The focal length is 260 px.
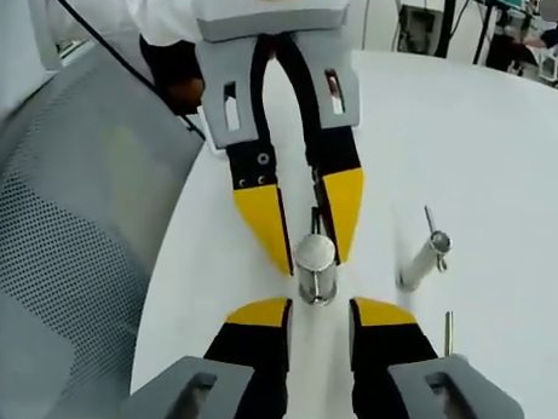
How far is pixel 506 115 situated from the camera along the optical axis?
0.813 ft

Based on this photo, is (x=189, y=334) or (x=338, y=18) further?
(x=189, y=334)

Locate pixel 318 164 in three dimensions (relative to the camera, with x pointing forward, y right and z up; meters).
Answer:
(0.121, 0.019, 0.022)

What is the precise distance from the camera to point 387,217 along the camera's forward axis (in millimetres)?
196

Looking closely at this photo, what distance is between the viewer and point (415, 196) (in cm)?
20.2

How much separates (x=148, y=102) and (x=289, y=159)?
16.5 centimetres

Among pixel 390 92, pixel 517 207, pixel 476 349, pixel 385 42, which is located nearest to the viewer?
pixel 476 349

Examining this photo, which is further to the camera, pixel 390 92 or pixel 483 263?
pixel 390 92

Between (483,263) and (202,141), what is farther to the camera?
(202,141)

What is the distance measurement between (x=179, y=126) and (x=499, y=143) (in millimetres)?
388

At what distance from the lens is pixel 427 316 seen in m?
0.146

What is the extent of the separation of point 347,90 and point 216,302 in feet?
0.543

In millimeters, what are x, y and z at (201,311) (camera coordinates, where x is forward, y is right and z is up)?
(174, -59, -76)

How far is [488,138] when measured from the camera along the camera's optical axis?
0.746 feet

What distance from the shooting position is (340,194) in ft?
0.397

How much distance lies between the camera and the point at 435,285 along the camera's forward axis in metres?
0.157

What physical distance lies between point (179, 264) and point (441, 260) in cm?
18.8

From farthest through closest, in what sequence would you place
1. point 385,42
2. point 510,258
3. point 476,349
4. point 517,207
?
point 385,42
point 517,207
point 510,258
point 476,349

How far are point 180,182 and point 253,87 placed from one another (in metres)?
0.171

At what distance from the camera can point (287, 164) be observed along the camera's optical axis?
0.801 feet

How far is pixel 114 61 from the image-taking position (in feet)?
0.616

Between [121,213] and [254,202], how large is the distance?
0.554 ft

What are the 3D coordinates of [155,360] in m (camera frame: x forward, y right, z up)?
(0.154, -0.097, -0.116)
